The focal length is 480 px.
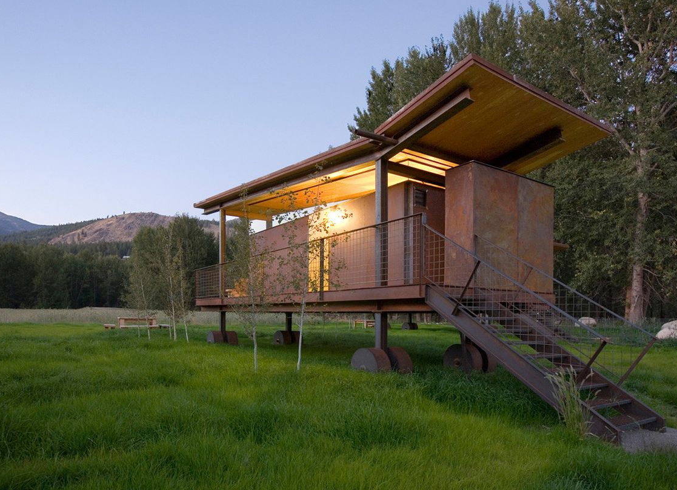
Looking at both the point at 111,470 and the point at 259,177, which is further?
the point at 259,177

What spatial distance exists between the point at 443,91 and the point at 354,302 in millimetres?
4285

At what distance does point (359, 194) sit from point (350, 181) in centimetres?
142

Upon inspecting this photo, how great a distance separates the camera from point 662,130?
2157cm

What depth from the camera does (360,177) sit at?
10.8 m

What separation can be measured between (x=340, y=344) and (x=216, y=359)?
20.7 ft

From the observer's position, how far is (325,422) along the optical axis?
495 centimetres

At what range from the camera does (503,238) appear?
8.92 m

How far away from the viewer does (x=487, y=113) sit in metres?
8.01

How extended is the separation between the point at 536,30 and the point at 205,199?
1980 cm

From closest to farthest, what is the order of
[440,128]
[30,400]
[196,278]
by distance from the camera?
[30,400], [440,128], [196,278]

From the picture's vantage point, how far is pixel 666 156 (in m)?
20.6

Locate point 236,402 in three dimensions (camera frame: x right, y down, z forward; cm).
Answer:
(-125, 193, 584)

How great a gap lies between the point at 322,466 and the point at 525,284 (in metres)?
6.53

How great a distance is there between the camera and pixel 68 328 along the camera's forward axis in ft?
72.1

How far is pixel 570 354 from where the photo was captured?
7.12 m

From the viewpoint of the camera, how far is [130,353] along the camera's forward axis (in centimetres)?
1063

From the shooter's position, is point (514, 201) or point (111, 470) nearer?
point (111, 470)

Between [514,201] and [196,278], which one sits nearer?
[514,201]

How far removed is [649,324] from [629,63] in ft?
38.7

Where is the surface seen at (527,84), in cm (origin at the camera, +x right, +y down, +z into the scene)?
(294, -250, 742)

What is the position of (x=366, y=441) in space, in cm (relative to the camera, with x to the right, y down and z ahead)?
(28, 191, 465)

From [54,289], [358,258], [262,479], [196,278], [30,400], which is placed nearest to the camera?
[262,479]
